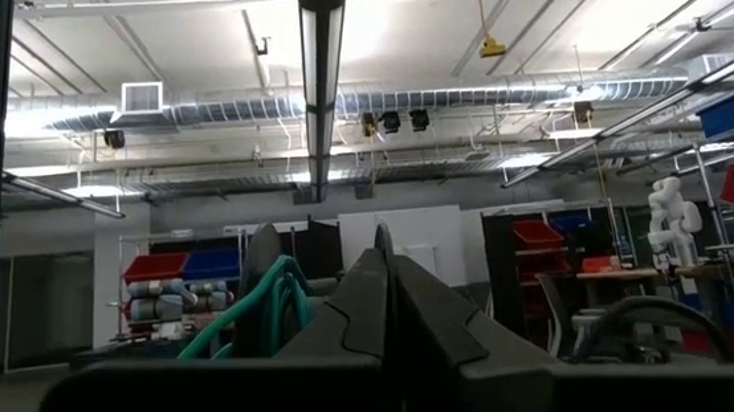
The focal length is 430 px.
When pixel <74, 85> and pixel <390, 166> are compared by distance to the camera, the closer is pixel <74, 85>.
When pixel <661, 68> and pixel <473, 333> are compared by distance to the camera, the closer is pixel <473, 333>.
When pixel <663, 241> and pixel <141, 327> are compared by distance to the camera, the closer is pixel <141, 327>.
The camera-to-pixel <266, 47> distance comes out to 3.38 metres.
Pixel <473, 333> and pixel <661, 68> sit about 4.96 metres from each other.
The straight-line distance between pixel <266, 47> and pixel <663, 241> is 3.17 metres.
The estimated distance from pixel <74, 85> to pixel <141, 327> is 2.51 metres.
